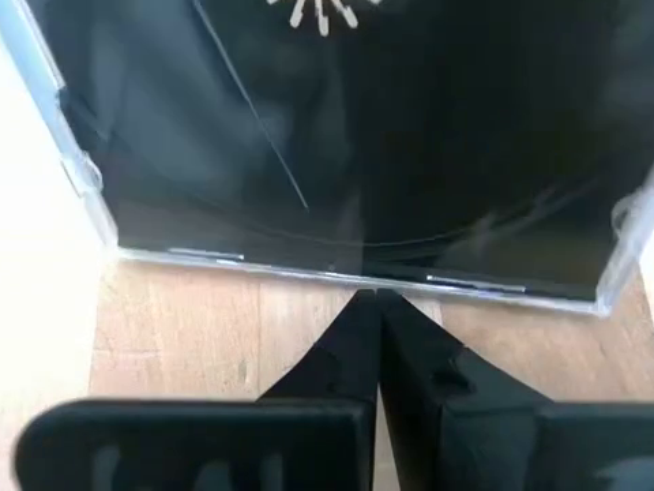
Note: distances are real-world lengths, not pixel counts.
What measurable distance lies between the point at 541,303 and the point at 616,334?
0.67 inches

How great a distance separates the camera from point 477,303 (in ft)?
0.346

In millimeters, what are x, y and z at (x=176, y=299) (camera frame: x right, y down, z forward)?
(-38, 14, 113)

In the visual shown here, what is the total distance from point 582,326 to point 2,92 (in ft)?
0.580

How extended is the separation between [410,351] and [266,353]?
1.80 inches

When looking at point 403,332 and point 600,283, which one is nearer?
point 403,332

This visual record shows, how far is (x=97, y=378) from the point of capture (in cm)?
10.8

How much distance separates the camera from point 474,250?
10.4 cm

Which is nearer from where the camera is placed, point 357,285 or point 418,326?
point 418,326

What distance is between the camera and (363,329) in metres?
0.080

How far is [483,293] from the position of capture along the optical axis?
0.106m

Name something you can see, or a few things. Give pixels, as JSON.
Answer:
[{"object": "hub", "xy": [316, 12]}]

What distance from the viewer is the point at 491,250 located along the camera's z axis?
103 millimetres

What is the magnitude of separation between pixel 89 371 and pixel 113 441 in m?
0.086

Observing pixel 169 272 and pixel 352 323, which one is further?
pixel 169 272

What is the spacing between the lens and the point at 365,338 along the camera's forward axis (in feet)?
0.251

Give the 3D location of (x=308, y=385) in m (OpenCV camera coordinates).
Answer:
(-0.003, 0.020, 0.062)

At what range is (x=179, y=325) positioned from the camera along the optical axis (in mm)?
111
